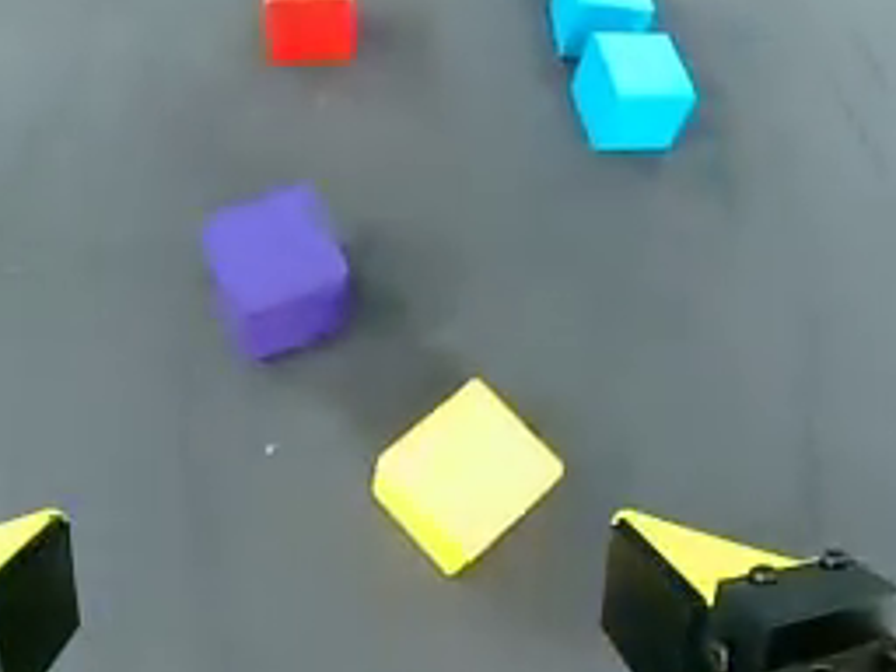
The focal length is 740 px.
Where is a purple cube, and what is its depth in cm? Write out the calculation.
Position in the image: (278, 267)
Edge pixels: (256, 198), (306, 347)
Size in pixels = sqrt((306 - 256)^2 + (347 - 198)^2) = 157 px
True size: about 4.1 cm
Depth = focal length * true size / size in pixels = 740 * 4.1 / 157 = 19.3 cm
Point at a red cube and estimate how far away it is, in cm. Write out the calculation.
Position in the image: (306, 1)
Edge pixels: (264, 5), (355, 5)
Size in pixels = 355 - 264 = 91 px
True size: about 3.0 cm
Depth = focal length * true size / size in pixels = 740 * 3.0 / 91 = 24.4 cm
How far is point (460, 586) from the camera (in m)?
0.170
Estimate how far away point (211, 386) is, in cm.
19.5
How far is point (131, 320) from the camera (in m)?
0.205
